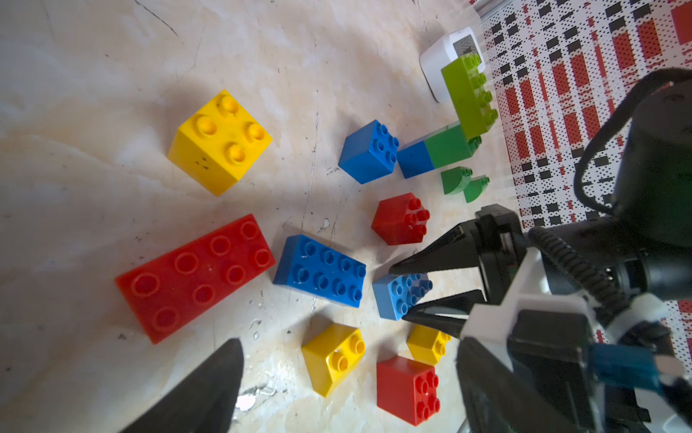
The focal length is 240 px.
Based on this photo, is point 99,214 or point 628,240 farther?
point 628,240

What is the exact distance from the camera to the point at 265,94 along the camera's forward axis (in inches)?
7.07

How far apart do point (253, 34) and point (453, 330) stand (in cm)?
26.0

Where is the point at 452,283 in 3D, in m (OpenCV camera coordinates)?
(0.140, 0.088, 0.328)

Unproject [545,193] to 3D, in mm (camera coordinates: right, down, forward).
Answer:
(496, -47, 612)

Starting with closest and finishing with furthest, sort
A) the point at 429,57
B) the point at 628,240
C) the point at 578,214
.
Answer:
the point at 628,240, the point at 429,57, the point at 578,214

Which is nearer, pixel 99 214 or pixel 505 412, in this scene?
pixel 505 412

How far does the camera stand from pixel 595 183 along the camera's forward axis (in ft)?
1.793

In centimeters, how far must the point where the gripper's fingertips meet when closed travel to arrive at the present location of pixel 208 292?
7.4

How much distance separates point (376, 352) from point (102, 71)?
9.89 inches

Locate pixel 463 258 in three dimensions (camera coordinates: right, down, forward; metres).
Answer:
(0.084, 0.031, 0.180)

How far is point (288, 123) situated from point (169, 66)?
7.6cm

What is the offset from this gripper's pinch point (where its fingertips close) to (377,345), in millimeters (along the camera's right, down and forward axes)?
(26, 59, 122)

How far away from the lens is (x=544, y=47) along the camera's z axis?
0.596 m

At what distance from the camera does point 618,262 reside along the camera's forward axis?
15.5 cm

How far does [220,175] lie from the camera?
0.123 meters

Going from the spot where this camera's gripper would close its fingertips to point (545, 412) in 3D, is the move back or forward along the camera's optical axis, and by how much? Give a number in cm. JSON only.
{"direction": "back", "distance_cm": 3.4}

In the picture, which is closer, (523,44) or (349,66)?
(349,66)

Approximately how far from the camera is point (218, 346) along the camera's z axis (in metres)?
0.136

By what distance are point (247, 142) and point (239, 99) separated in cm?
6.1

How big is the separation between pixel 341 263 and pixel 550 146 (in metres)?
0.684

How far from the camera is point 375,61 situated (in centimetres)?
28.2

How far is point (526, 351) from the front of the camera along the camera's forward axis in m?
0.090

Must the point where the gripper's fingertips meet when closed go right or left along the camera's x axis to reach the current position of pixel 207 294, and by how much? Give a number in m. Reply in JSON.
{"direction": "left", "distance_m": 0.069}

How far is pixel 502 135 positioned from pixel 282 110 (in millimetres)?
619

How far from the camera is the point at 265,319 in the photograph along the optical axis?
155 mm

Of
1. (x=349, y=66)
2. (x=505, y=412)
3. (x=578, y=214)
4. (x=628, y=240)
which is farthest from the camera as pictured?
(x=578, y=214)
